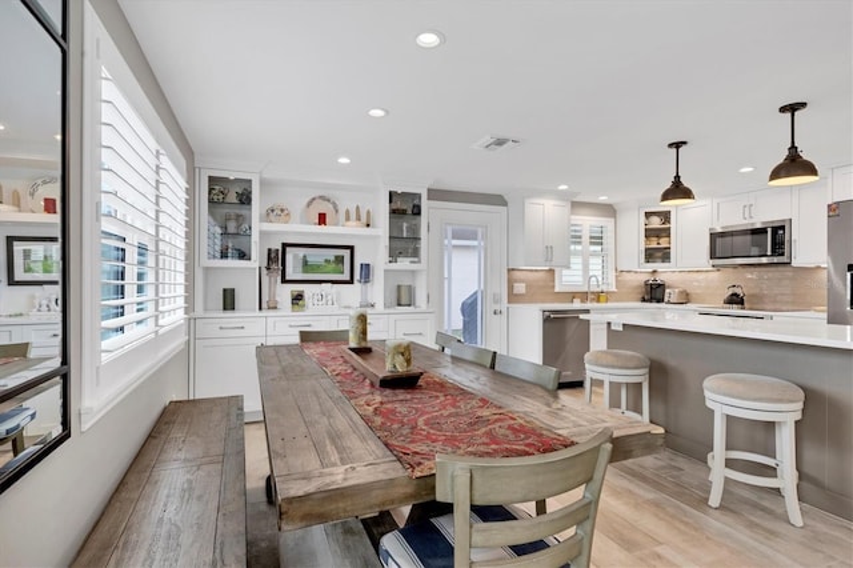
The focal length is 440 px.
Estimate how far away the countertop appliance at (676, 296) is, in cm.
610.9
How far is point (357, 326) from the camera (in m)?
2.695
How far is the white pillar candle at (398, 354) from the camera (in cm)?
190.6
